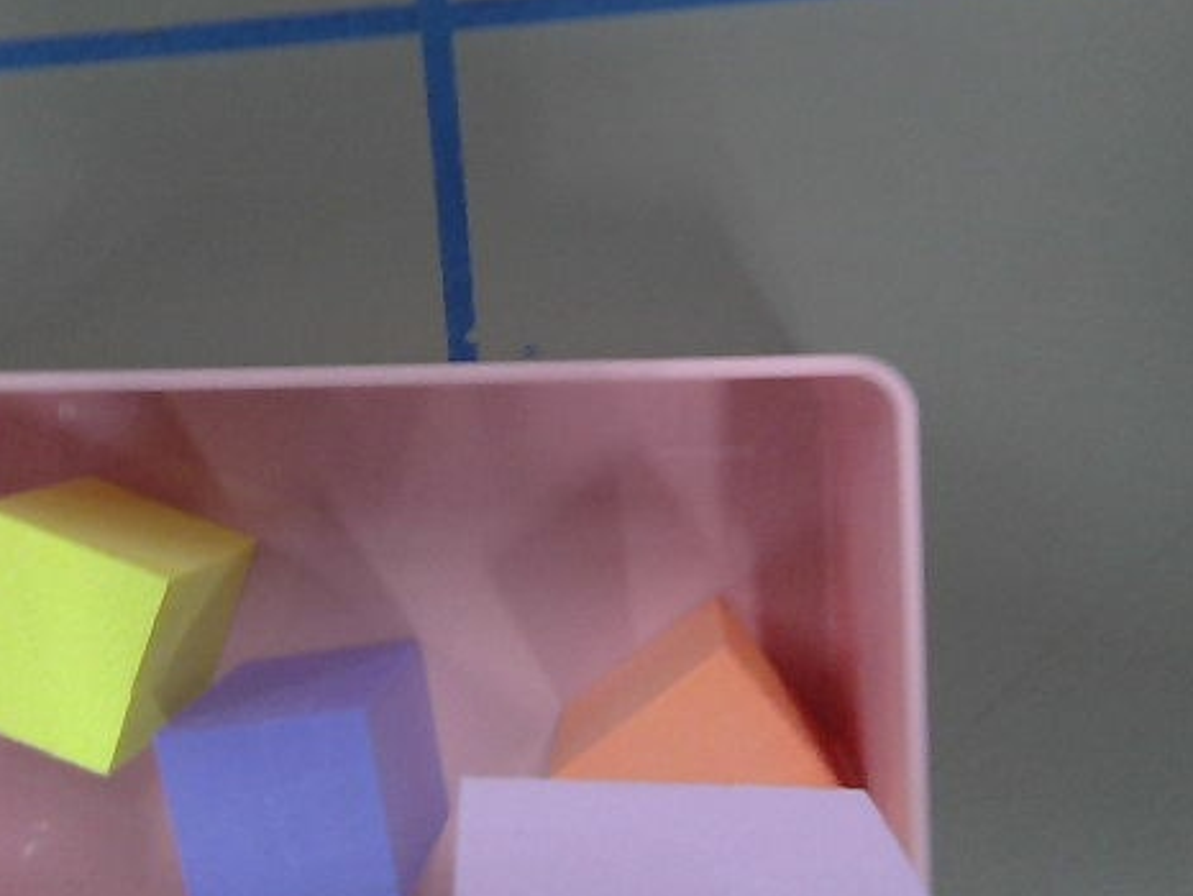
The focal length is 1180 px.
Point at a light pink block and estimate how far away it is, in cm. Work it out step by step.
Position in the image: (600, 889)
Endpoints: (456, 888), (922, 888)
Apparent span = 922 - 456 = 466 px
Real span ≈ 6.1 cm
Depth = focal length * real span / apparent span = 1180 * 6.1 / 466 = 15.4 cm
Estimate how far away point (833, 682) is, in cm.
37.1
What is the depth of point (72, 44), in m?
0.387
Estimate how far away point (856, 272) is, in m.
0.368
